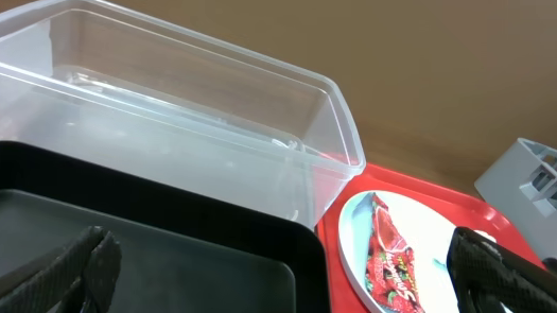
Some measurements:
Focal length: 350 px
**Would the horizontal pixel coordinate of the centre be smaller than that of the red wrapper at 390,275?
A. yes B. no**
A

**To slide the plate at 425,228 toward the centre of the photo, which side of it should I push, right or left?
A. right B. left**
A

